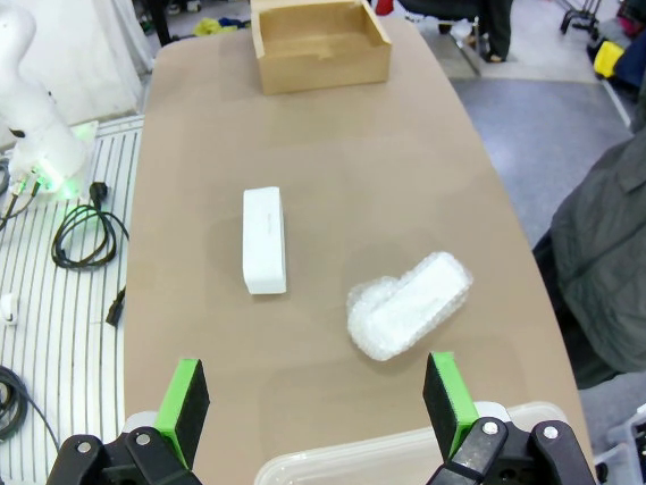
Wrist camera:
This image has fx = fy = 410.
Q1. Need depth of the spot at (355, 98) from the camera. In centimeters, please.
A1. around 73.1 centimeters

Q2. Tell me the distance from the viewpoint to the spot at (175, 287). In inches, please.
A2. around 21.5 inches

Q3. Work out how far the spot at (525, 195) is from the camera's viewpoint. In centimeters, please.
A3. around 177.9 centimeters

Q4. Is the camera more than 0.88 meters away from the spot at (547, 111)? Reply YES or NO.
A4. YES

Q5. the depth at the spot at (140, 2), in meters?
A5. around 2.516 meters

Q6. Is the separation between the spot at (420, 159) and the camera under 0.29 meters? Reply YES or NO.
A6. NO

